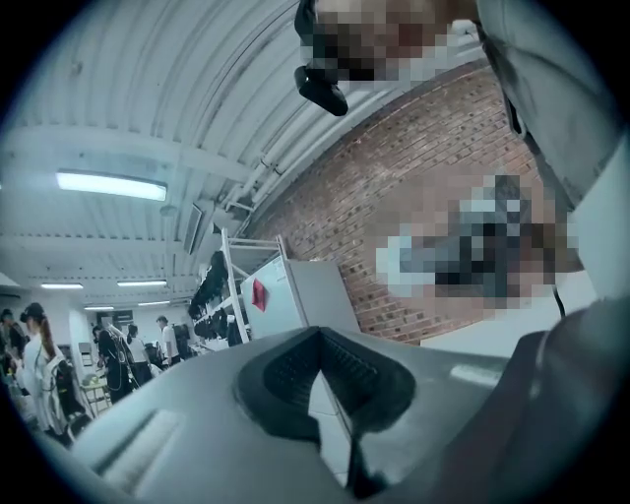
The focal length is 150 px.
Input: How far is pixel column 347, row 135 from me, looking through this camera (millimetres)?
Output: About 1154 millimetres from the camera.
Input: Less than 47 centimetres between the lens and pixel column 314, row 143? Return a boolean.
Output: false
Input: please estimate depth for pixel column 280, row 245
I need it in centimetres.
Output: I'd say 151.7 centimetres.
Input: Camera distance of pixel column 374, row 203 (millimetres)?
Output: Maybe 1033 millimetres.
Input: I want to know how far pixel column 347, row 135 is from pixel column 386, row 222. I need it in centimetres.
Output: Looks like 92.7 centimetres.
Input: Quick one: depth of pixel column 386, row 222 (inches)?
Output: Depth: 38.7 inches.
